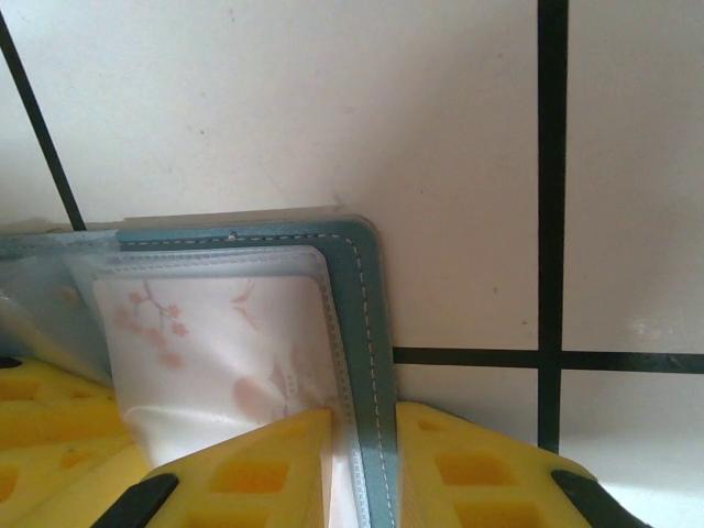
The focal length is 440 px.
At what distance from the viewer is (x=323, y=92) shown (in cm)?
7.2

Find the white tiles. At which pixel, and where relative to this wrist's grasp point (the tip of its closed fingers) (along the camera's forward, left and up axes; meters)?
(275, 109), offset (-0.018, 0.015, 0.062)

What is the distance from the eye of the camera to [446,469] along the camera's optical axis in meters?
0.07

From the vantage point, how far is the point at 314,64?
0.232 feet

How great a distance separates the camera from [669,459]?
8.0 centimetres

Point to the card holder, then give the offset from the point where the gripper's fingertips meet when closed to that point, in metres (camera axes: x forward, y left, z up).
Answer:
(371, 330), offset (-0.010, -0.002, 0.023)

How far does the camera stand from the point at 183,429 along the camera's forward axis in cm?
10.6

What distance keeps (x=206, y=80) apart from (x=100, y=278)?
2.07 inches

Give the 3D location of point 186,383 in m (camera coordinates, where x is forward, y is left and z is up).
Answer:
(0.100, 0.038, -0.026)

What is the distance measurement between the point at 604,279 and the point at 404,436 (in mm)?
42

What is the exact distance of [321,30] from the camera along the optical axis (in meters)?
0.07

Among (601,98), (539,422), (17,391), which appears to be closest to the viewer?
(601,98)

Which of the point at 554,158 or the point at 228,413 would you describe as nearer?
the point at 554,158

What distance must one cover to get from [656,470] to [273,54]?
10.3cm

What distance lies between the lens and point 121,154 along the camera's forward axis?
0.09 m

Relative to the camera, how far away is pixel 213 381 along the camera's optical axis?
9.7cm

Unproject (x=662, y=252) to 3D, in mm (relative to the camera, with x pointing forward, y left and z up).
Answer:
(67, -48, 3)

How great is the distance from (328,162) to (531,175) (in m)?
0.03

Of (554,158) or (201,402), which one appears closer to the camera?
(554,158)
